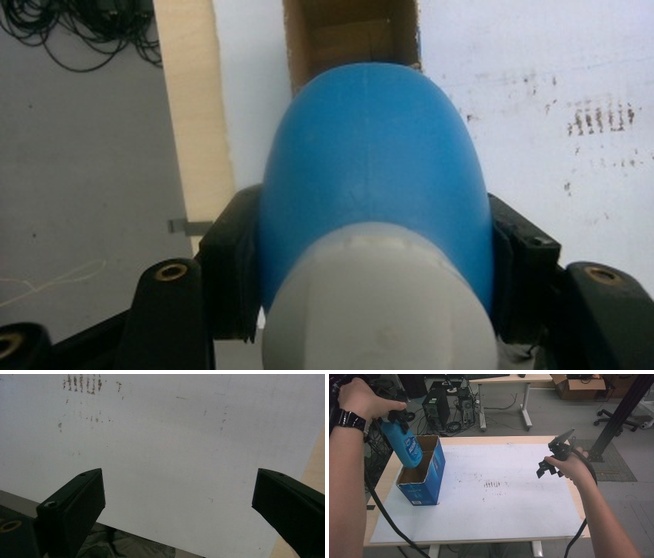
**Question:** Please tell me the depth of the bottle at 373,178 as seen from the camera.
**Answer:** Estimated at 72 mm.

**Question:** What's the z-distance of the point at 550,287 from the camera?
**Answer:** I'd say 73 mm.

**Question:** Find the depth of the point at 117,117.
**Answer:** Roughly 1140 mm from the viewpoint.

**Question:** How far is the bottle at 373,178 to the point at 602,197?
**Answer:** approx 458 mm

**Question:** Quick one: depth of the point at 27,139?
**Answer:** Maybe 1190 mm.

